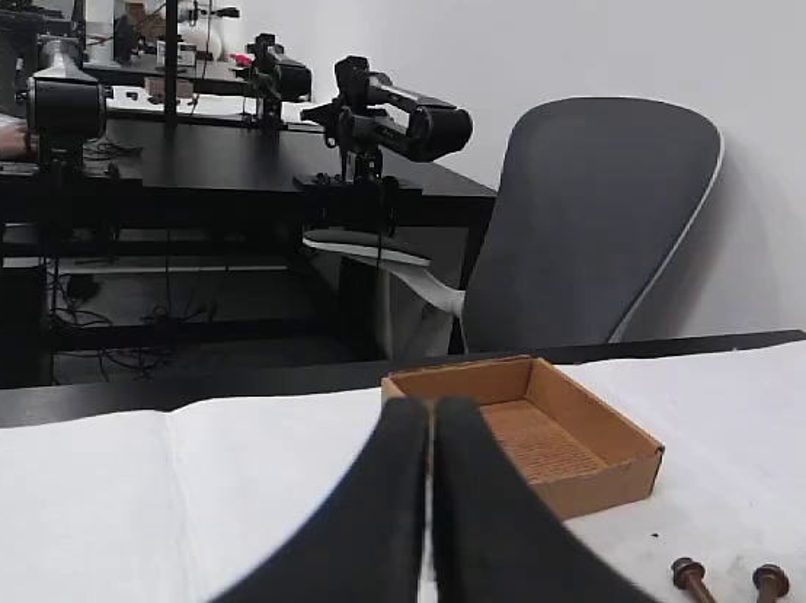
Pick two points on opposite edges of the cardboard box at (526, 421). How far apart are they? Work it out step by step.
Physical span ≈ 17.8 cm
Endpoints: (444, 366), (641, 499)
Span in the image = √((641 − 444)² + (499 − 366)²) = 238 px
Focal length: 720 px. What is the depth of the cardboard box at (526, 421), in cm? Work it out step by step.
Distance from the camera = focal length × physical span ÷ span in the image = 720 × 17.8 ÷ 238 = 53.8 cm
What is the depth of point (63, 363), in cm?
203.8
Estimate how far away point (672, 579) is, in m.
0.437
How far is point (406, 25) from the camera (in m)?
2.019
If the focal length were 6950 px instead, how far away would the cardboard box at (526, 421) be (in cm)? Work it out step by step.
Distance from the camera = focal length × physical span ÷ span in the image = 6950 × 17.8 ÷ 238 = 519.8 cm
